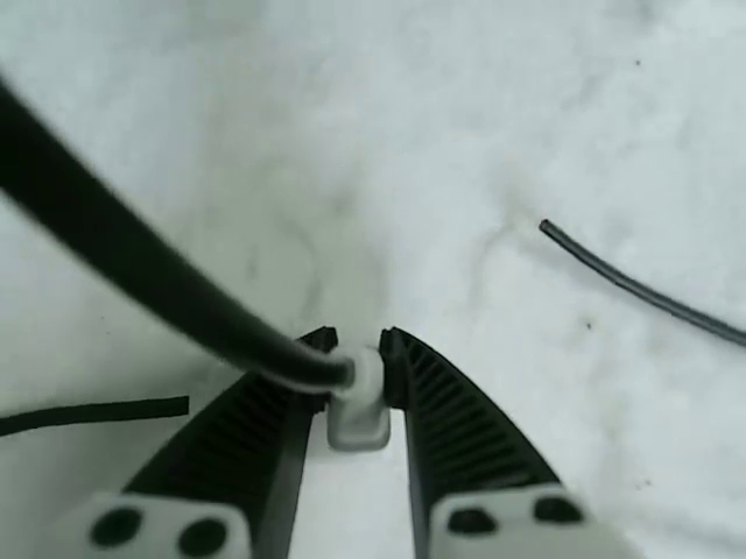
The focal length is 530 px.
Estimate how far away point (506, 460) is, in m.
0.090
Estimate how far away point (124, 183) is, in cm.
15.8
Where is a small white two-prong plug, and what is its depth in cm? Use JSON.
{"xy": [357, 419], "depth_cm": 12.3}
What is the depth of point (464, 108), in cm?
15.7
